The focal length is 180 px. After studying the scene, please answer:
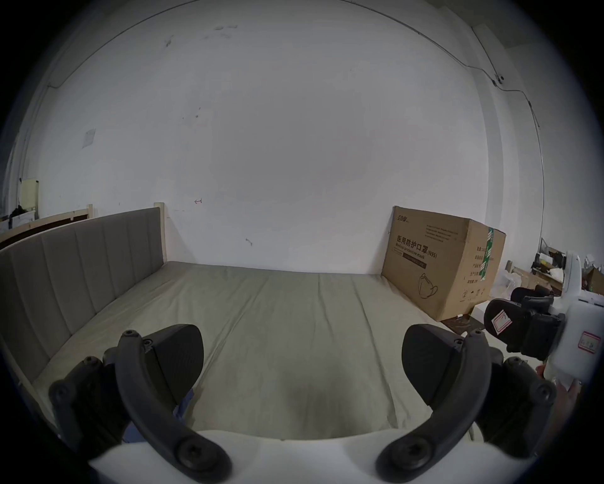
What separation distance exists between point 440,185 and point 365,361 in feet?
4.540

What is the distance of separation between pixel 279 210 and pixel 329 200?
310 mm

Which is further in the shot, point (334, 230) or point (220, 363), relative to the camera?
point (334, 230)

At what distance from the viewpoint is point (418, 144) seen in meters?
1.009

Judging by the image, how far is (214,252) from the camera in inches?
41.28

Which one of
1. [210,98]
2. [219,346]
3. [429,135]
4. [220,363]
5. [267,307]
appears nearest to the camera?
[220,363]

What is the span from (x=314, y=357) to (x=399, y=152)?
50.58 inches

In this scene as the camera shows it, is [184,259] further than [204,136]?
Yes

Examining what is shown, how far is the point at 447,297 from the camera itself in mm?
627

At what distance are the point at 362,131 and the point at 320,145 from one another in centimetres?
30.9

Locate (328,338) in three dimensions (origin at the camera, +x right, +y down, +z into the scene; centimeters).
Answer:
(9.0, 33.1, 55.7)

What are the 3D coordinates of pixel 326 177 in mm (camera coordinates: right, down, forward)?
(142, -390, 1025)

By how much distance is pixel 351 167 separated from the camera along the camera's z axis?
1.024 metres

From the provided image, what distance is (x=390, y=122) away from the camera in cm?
95.5

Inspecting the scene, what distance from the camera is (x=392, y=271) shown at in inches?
43.32

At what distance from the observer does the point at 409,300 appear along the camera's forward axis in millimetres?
859

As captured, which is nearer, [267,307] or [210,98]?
[267,307]

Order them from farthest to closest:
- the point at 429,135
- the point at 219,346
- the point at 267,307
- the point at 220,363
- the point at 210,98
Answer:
the point at 429,135, the point at 210,98, the point at 267,307, the point at 219,346, the point at 220,363

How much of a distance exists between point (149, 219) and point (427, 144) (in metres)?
1.941

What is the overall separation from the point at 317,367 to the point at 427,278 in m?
0.724

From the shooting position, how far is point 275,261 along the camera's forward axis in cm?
111.0

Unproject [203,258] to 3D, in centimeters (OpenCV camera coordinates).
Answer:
(-64.0, 10.4, 104.8)

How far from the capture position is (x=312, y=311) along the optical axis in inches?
28.11
